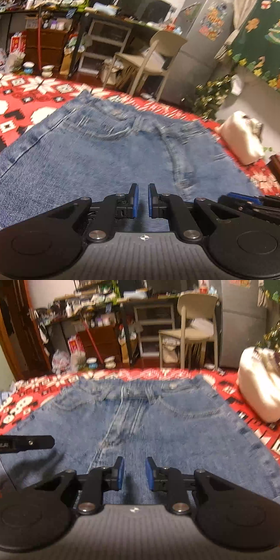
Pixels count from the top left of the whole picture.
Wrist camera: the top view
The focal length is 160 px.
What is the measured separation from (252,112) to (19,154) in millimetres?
1560

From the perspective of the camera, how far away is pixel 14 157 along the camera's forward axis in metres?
0.155

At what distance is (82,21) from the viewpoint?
110.1cm

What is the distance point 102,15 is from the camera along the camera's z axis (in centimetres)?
110.3

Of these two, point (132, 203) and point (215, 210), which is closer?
point (215, 210)

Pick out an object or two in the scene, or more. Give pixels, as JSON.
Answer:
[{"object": "red snowflake blanket", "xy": [5, 103]}]

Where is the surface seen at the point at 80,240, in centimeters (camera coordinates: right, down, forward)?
(-2.4, 3.9, 5.1)

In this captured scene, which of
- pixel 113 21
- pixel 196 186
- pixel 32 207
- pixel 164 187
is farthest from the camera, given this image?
pixel 113 21

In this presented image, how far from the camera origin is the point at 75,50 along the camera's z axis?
129.3 centimetres

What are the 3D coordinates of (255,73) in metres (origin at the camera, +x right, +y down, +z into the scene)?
(0.948, -0.577, 0.990)

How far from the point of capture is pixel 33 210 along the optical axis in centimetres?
12.4

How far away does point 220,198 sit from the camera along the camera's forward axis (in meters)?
0.194

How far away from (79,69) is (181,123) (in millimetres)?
1736

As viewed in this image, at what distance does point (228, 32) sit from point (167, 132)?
1.739 m

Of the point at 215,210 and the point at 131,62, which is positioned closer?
the point at 215,210

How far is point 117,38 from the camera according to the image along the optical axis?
1.568 m

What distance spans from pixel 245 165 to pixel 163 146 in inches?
11.54

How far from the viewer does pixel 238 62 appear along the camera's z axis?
113.6 centimetres
